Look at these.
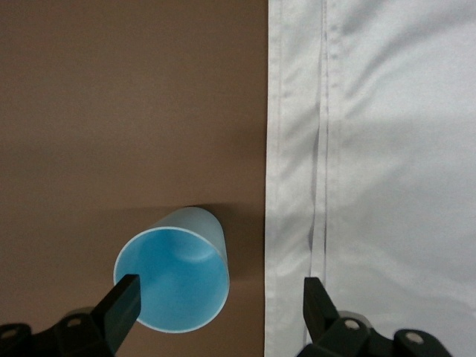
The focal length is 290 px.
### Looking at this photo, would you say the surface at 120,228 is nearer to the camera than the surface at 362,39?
Nope.

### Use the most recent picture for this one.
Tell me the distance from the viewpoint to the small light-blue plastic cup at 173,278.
24.9 cm.

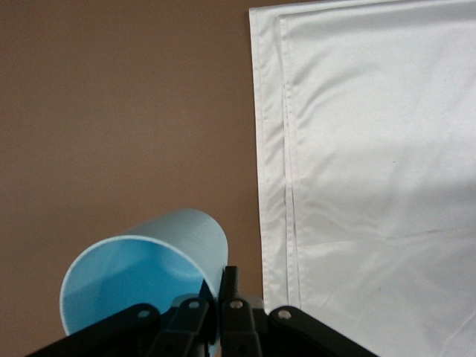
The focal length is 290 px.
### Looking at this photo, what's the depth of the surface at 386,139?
44.7 cm.

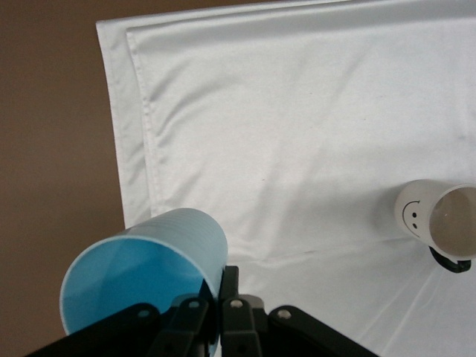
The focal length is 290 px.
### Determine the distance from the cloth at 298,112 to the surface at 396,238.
24.4 cm.

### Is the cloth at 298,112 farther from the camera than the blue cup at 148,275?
Yep.

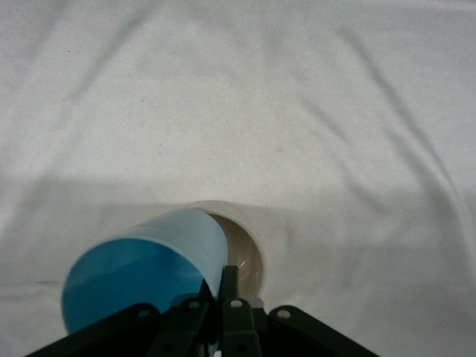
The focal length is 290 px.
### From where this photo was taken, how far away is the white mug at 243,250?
29.5 cm.

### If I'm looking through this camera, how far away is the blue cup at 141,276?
19.8 cm.

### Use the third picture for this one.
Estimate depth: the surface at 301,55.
40.5 cm.

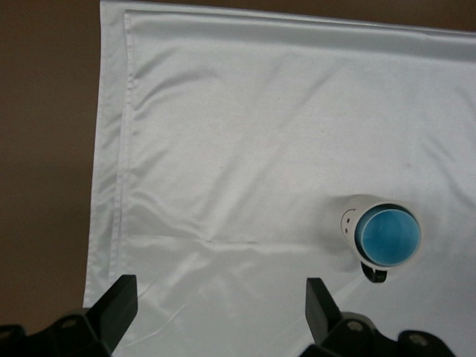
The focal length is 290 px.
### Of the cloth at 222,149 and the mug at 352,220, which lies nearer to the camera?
The mug.

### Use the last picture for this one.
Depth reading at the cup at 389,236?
37.4 cm.

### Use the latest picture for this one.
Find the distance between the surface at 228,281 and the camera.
48.5 cm.

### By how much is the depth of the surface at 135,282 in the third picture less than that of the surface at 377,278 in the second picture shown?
28.6 cm.

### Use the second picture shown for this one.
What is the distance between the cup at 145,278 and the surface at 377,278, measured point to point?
41.8 cm.

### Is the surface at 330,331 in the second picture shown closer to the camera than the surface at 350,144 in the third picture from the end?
Yep.

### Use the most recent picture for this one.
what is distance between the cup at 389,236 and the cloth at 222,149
27.0 cm.

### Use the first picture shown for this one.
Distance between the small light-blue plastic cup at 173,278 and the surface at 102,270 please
7.9 cm.

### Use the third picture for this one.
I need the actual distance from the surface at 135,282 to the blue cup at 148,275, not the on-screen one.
1.3 cm.

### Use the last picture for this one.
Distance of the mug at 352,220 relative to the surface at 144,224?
32.7 cm.

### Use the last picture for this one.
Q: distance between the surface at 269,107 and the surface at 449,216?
33.4 cm.

